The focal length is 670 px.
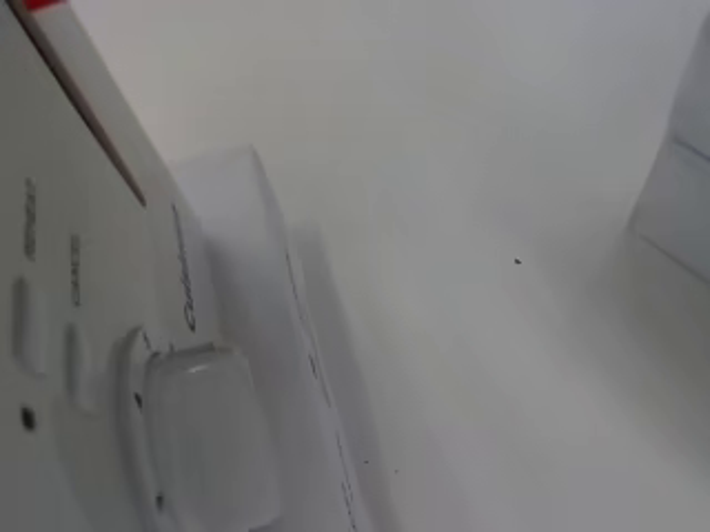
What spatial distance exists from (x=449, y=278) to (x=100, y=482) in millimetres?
203

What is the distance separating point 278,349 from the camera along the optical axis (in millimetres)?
214

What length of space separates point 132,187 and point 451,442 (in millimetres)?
144

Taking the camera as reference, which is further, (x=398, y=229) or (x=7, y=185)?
(x=398, y=229)

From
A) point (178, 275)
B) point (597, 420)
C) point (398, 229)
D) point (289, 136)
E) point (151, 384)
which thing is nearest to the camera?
point (151, 384)

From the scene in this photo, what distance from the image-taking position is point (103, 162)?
0.144 m

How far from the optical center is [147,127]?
359mm

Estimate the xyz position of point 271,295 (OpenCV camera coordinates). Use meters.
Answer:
(-0.029, 0.010, 0.227)

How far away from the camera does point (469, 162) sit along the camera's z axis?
0.316 m

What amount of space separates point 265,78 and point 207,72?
0.115 feet

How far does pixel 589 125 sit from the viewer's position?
1.052 feet

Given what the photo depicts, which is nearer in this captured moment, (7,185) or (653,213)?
(7,185)

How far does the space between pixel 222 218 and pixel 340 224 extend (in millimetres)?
71

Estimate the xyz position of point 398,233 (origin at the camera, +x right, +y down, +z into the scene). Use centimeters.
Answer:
(1.8, -1.4, 29.8)

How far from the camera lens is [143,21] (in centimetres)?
40.9

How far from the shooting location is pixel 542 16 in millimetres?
369

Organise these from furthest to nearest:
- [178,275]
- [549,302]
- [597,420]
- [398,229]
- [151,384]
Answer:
[398,229] → [549,302] → [597,420] → [178,275] → [151,384]

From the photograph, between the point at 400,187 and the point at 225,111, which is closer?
the point at 400,187

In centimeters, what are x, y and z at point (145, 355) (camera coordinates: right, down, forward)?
(-4.0, 1.7, 12.8)

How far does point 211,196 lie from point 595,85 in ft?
0.658

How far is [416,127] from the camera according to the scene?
333 mm

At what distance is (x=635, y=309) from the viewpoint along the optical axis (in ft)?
0.864

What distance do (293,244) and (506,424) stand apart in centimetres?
11.8
